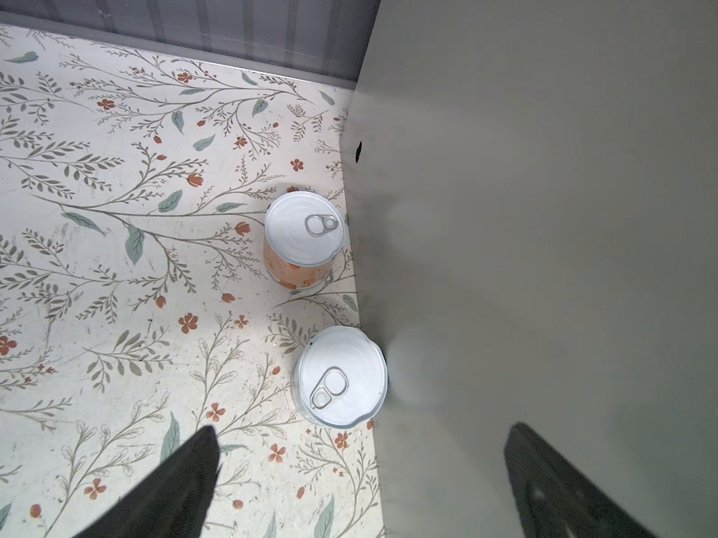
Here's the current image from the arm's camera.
what is distance between point (x=318, y=281) and the orange can at pixel (x=304, y=233)
a. 9.7cm
b. 6.0cm
c. 15.6cm
d. 25.2cm
=> b.
what is distance between point (x=203, y=345) and point (x=90, y=96)
a. 54.7cm
b. 15.9cm
c. 8.6cm
d. 29.5cm
=> d.
what is distance between point (x=149, y=235) and point (x=234, y=232)
a. 7.9cm
b. 1.8cm
c. 0.8cm
d. 3.7cm
=> a.
what is distance between point (x=219, y=120) and point (x=385, y=471)
a. 119.7cm
b. 205.6cm
c. 40.6cm
d. 69.7cm
=> c.
What's the distance to point (x=318, y=281) from the camera position?
a. 32.4cm
b. 52.9cm
c. 19.8cm
d. 12.1cm
=> a.
Let me know the depth of point (x=234, y=232).
a. 21.7cm
b. 32.7cm
=> b.
How far from the camera would you say the orange can at pixel (x=304, y=233) is?
a. 9.9cm
b. 47.9cm
c. 28.3cm
d. 16.7cm
=> c.
How do point (x=219, y=120) and point (x=385, y=471) compare, which is closer to the camera?
a. point (x=219, y=120)
b. point (x=385, y=471)
=> b.
